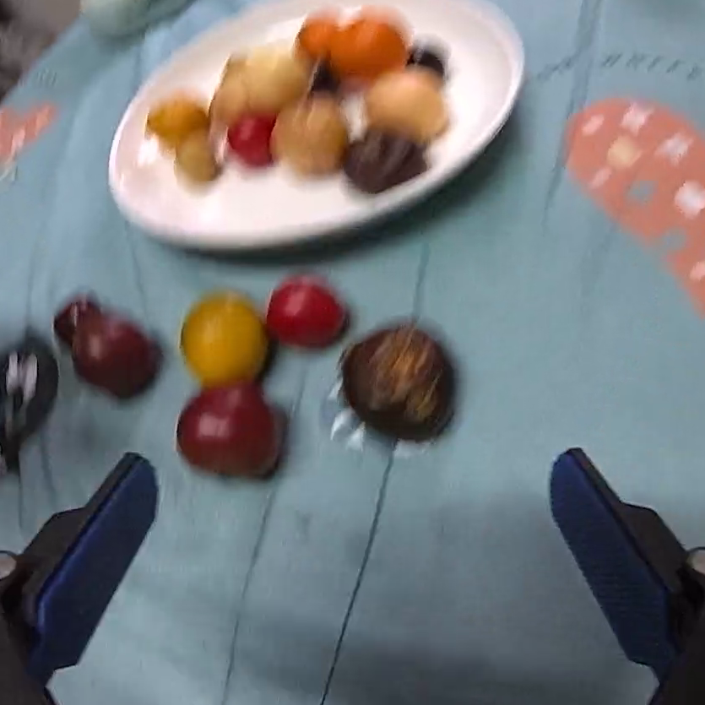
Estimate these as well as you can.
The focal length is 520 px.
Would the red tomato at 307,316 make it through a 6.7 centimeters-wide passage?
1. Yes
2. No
1. Yes
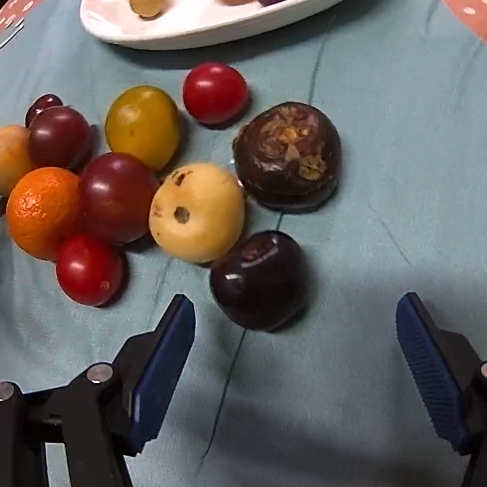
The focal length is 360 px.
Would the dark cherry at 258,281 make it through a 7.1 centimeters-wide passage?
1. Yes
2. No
1. Yes
